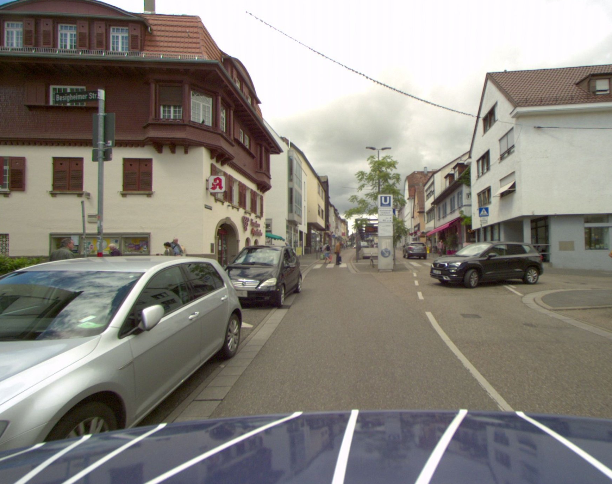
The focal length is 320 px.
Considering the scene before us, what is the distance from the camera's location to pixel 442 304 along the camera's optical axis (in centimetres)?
821

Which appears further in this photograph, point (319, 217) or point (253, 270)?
point (319, 217)

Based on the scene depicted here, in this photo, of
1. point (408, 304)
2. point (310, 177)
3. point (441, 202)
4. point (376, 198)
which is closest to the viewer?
point (408, 304)

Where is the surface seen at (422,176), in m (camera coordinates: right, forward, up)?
(25.44, 66.39, 14.16)

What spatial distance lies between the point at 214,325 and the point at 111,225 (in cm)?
1385

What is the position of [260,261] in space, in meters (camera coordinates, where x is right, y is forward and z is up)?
(-1.31, 10.27, -0.62)

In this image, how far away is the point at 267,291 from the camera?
8209 millimetres

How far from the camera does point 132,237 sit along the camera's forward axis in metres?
15.5

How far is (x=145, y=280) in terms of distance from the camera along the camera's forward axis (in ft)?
11.3

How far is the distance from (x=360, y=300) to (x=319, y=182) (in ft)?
127

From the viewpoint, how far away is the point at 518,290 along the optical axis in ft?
32.6

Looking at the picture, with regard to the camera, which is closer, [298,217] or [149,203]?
[149,203]

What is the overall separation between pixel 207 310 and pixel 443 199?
37.1 m

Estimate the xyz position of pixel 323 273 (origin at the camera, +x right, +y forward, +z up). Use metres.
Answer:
(1.08, 17.89, -1.77)

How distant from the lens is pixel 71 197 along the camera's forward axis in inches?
625

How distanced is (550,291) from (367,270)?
983cm

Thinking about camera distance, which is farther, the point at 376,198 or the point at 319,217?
the point at 319,217

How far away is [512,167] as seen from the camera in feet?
57.8

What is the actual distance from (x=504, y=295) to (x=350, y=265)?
13.6m

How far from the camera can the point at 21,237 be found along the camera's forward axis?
16.0 meters

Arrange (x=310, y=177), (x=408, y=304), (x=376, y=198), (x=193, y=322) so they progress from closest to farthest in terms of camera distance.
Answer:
1. (x=193, y=322)
2. (x=408, y=304)
3. (x=376, y=198)
4. (x=310, y=177)

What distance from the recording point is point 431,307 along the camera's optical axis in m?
7.87

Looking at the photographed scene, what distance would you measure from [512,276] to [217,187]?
12.9 meters
